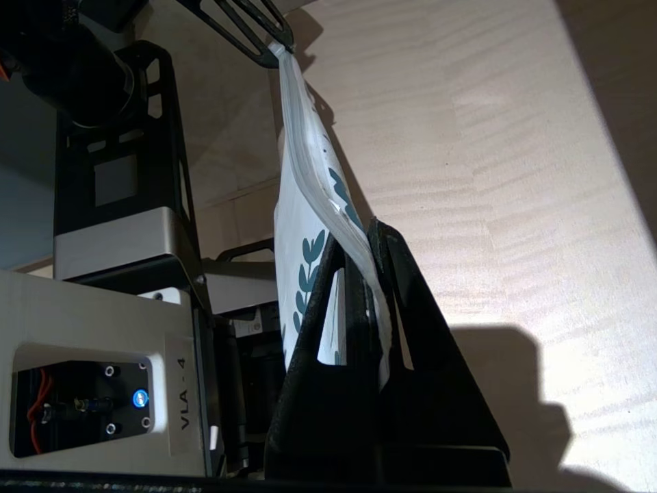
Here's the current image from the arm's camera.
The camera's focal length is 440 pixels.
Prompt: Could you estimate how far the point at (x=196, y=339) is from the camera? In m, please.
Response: 0.425 m

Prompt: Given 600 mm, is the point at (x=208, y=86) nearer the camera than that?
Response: nope

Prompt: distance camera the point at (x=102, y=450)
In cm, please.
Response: 28.0 cm

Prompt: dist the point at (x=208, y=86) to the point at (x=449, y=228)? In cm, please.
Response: 132.6 cm

